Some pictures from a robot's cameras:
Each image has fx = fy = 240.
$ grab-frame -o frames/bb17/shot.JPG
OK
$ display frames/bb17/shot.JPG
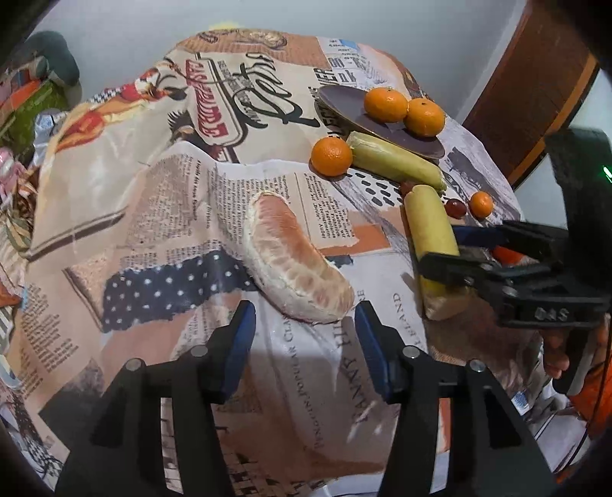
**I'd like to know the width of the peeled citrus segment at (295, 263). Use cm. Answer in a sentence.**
The span of the peeled citrus segment at (295, 263) from edge to edge is 3.8 centimetres.

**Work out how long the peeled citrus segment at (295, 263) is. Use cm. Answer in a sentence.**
The actual length of the peeled citrus segment at (295, 263) is close to 7.9 centimetres.

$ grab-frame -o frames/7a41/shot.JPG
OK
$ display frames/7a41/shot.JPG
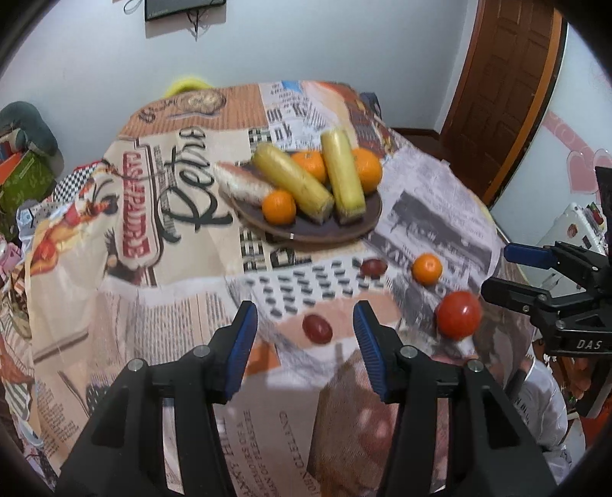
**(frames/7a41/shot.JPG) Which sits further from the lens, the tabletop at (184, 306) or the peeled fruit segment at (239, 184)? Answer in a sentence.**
Of the two, the peeled fruit segment at (239, 184) and the tabletop at (184, 306), the farther is the peeled fruit segment.

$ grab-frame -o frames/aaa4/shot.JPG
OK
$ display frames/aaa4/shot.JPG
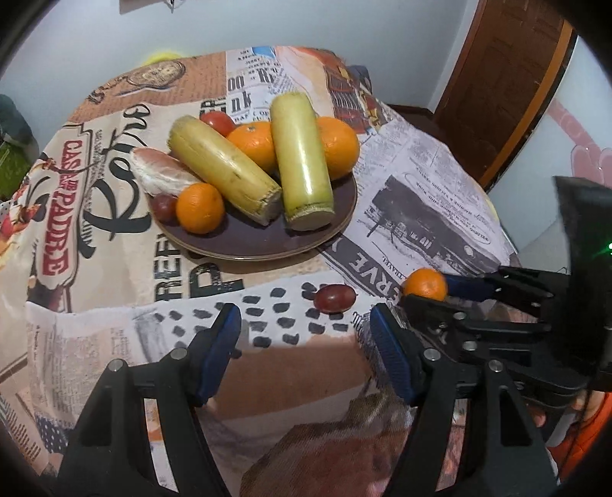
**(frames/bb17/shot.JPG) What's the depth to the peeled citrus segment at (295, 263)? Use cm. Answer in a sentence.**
The range from the camera to the peeled citrus segment at (295, 263) is 12.2 centimetres.

